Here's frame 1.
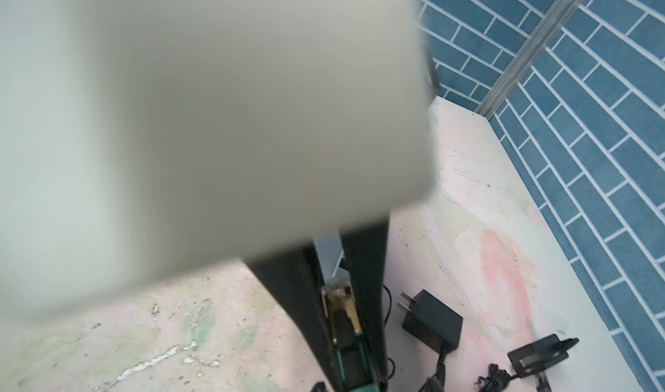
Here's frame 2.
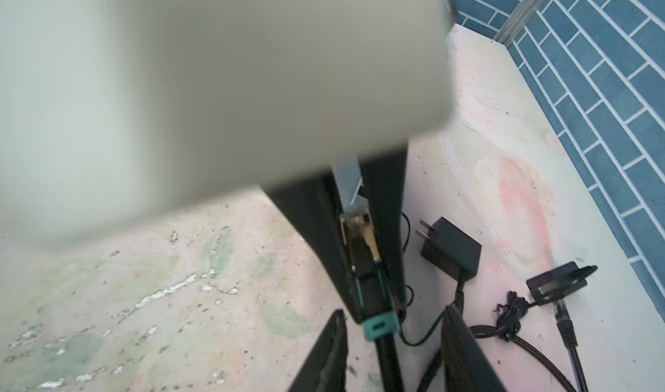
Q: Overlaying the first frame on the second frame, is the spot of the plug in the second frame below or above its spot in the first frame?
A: above
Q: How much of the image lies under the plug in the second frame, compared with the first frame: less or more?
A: more
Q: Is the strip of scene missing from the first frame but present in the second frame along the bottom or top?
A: bottom
